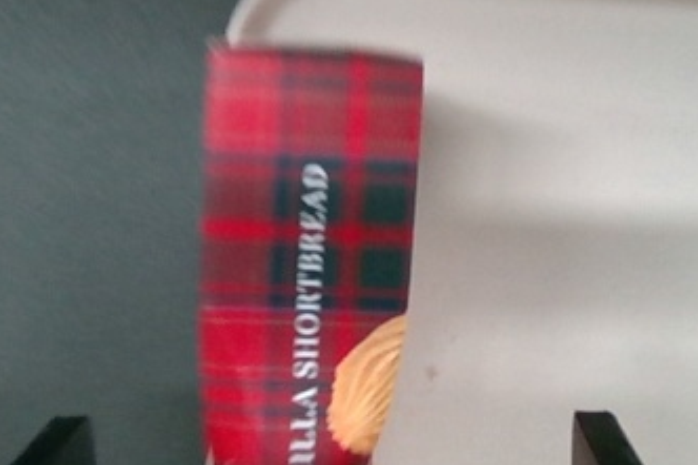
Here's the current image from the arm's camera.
From the fingertips, the distance to the red cookie box near (305, 316) comes to 0.9 in.
